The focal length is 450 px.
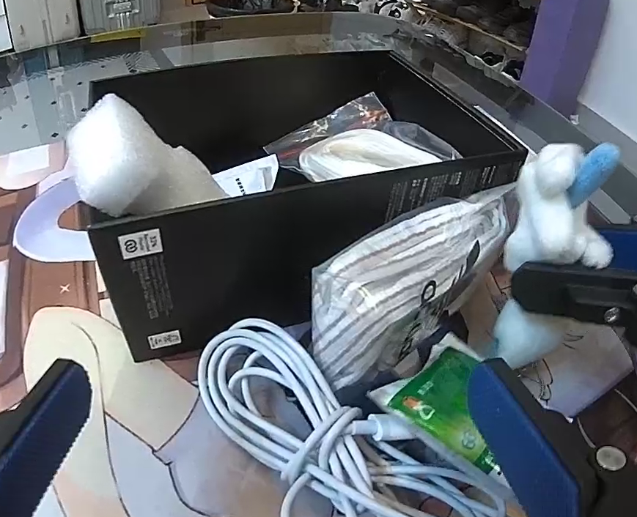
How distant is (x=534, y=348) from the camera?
16.1 cm

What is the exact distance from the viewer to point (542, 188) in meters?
0.135

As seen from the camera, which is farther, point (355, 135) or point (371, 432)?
point (355, 135)

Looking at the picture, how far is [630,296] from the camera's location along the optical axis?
11.7cm

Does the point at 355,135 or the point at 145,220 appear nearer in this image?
the point at 145,220

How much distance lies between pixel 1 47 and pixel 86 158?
1884 mm

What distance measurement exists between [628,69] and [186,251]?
1.645 m

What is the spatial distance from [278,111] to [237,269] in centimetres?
12.9

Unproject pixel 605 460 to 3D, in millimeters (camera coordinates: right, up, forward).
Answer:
(57, -40, 69)

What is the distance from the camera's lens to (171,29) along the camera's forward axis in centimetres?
48.4

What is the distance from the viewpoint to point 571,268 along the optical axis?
135 mm

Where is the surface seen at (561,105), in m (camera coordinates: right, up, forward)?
(0.869, 0.520, 1.362)

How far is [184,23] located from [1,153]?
32.7cm

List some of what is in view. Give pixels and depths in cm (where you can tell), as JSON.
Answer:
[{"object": "bagged sock pack", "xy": [401, 287], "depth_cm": 13.5}, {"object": "white cable coil", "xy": [357, 448]}]

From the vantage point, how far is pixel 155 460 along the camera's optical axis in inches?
5.68

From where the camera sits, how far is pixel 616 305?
0.120 m

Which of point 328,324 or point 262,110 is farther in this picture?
point 262,110

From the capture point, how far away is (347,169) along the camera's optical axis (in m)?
0.210
